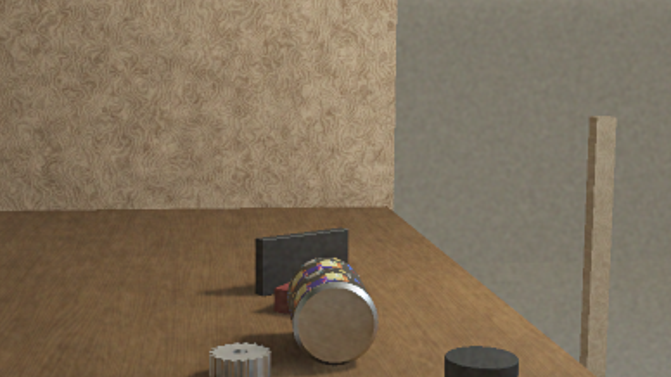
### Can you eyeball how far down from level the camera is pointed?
8 deg.

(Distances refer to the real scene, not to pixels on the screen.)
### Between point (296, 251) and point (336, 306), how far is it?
274 millimetres.

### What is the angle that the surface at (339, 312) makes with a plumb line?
0 deg.

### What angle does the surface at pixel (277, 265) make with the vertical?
0 deg.

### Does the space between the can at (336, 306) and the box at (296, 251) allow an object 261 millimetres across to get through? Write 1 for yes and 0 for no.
0

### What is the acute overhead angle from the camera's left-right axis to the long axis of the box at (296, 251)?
37 deg.

